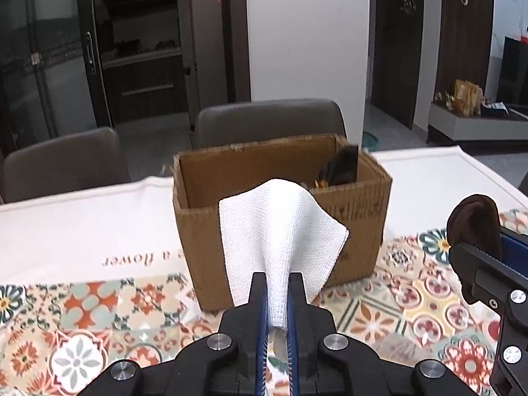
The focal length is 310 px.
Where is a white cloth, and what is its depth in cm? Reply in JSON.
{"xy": [275, 229], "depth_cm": 13.7}
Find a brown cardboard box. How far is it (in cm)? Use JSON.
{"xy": [210, 174], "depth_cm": 41.7}
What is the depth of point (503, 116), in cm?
220.4
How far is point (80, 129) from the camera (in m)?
1.397
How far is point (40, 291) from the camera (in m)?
0.373
